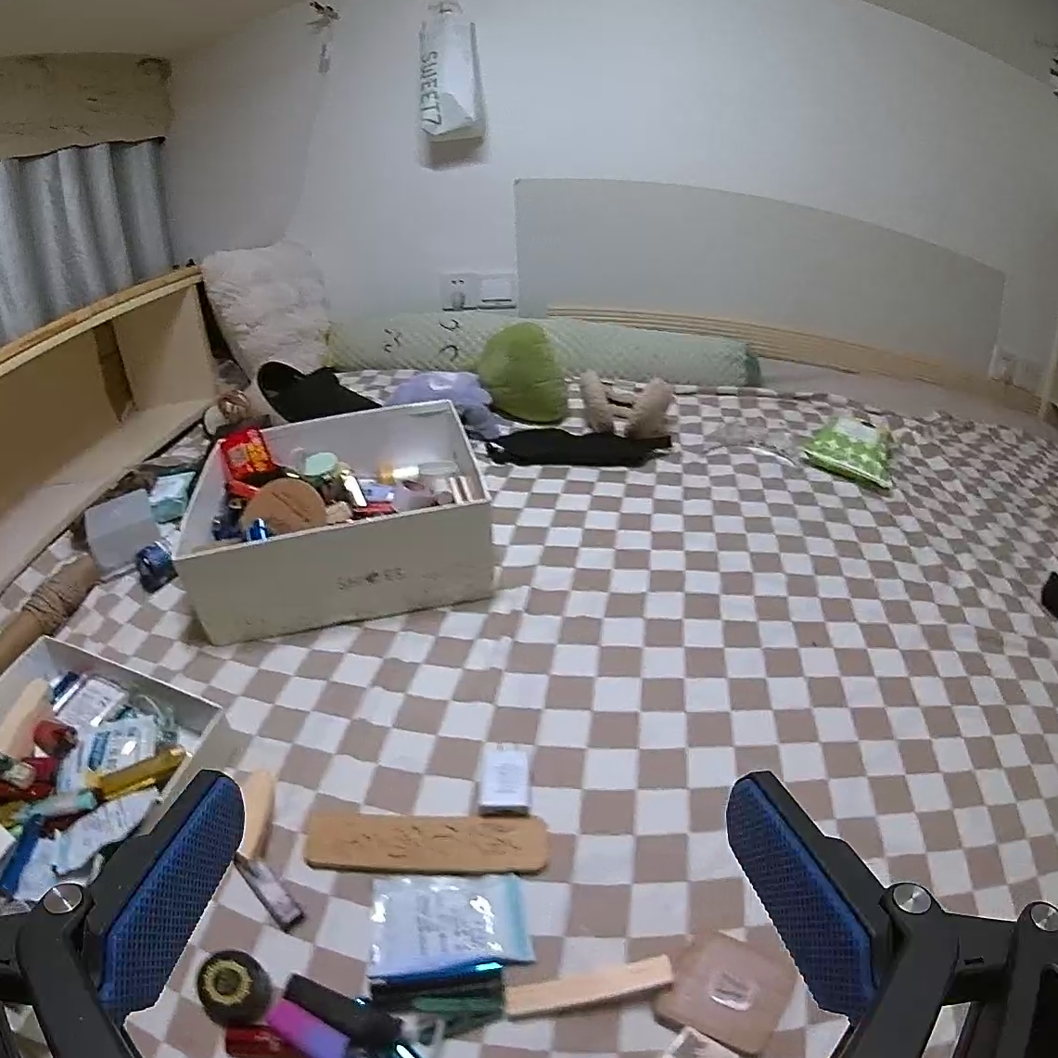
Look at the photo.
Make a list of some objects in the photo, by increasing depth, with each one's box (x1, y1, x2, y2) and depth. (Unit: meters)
1. wooden board: [504, 955, 674, 1019], 0.268 m
2. white plastic packet: [369, 874, 535, 979], 0.313 m
3. wooden board: [304, 812, 549, 874], 0.364 m
4. wooden board: [237, 771, 276, 861], 0.393 m
5. white storage box: [173, 401, 495, 645], 0.529 m
6. black sock: [488, 427, 671, 467], 0.791 m
7. green pillow: [477, 322, 567, 424], 0.838 m

